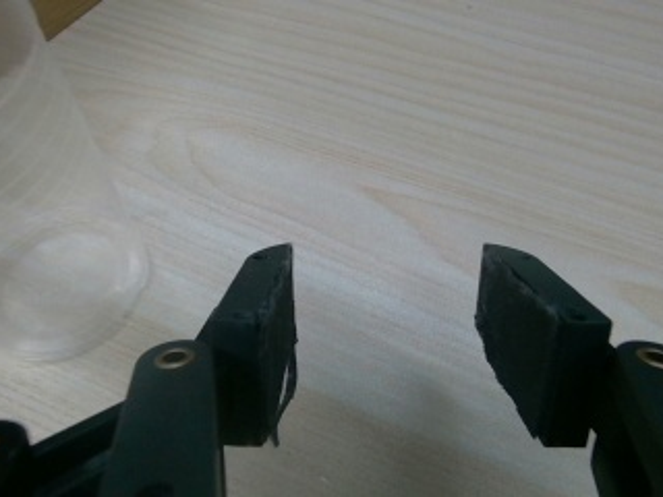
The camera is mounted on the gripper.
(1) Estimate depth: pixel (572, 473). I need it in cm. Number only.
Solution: 11.1
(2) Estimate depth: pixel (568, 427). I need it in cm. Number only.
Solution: 7.1
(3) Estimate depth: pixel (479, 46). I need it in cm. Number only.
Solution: 20.3
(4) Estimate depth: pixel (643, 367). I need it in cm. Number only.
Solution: 6.3
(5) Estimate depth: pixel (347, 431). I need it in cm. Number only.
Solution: 11.6
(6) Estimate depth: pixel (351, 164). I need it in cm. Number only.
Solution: 16.4
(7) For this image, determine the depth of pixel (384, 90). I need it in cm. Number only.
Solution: 18.6
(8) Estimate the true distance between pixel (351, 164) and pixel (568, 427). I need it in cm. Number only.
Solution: 11.5
